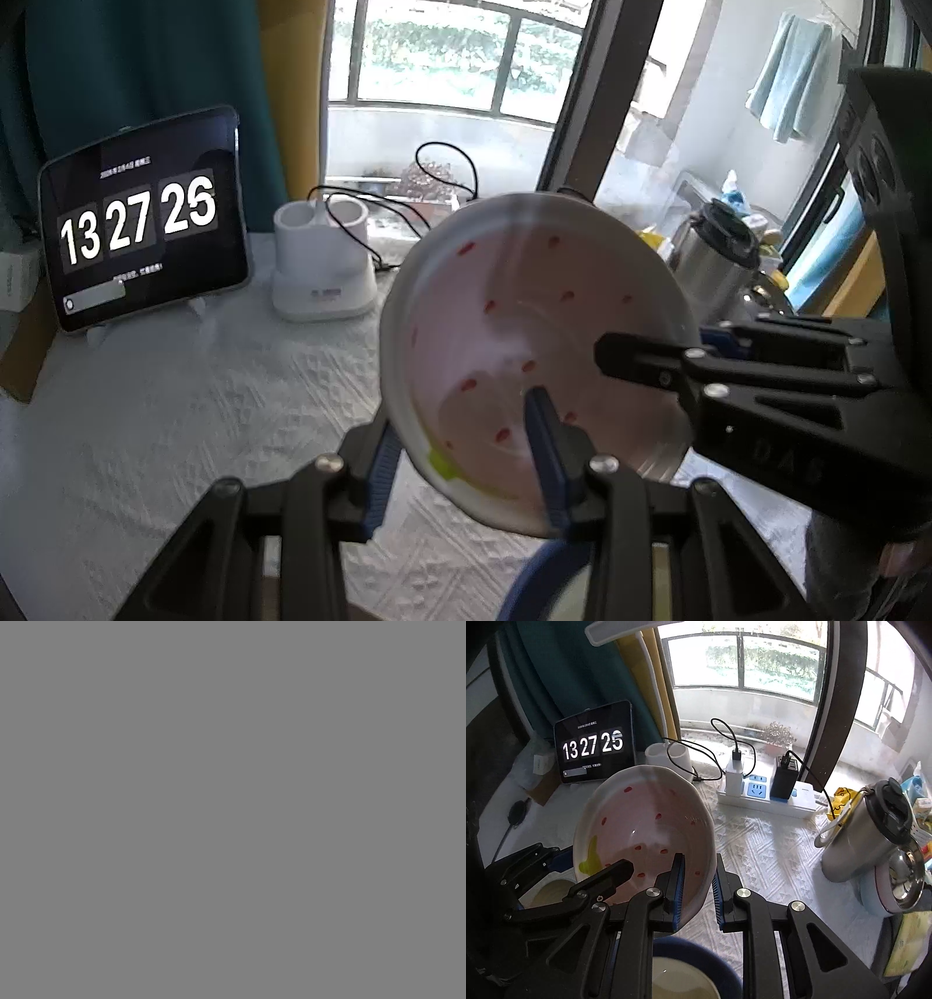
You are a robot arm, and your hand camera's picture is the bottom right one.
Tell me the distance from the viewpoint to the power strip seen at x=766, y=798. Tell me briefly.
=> Depth: 29.6 centimeters.
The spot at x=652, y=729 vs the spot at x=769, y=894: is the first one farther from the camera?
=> yes
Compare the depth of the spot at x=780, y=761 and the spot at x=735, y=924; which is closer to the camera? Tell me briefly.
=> That would be the spot at x=735, y=924.
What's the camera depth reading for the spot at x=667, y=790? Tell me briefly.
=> It's 13.6 centimeters away.
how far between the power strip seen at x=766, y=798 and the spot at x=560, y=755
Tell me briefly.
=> Best guess: 50.9 centimeters.
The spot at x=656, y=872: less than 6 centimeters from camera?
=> no
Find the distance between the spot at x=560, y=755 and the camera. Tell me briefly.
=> Approximately 36.2 centimeters.
